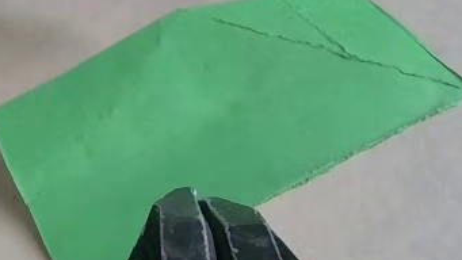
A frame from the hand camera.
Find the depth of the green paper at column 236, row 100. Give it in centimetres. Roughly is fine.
20
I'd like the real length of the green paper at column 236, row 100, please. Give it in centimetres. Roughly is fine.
16
